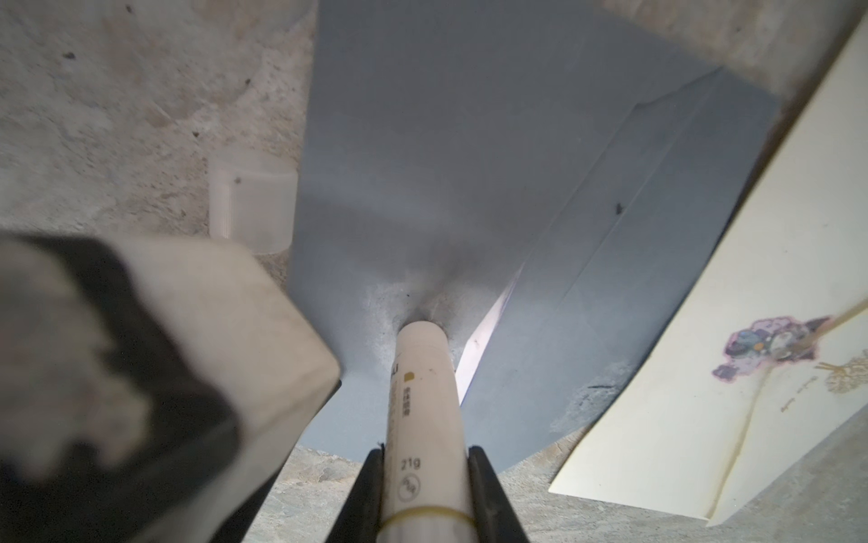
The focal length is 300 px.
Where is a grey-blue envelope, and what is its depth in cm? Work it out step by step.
Pixel: (423, 164)
Edge pixels: (296, 209), (708, 258)
Size in pixels = sqrt((708 - 296)^2 + (258 - 209)^2) = 415 px
Actual size: about 15.4 cm
Depth = focal length * actual size / size in pixels = 300 * 15.4 / 415 = 11.1 cm
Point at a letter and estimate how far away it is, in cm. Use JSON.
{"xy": [681, 399], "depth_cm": 14.4}
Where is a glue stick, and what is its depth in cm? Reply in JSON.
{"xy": [423, 376], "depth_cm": 9.9}
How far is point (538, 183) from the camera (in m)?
0.104
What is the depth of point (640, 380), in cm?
14.1
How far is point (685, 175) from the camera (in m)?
0.099
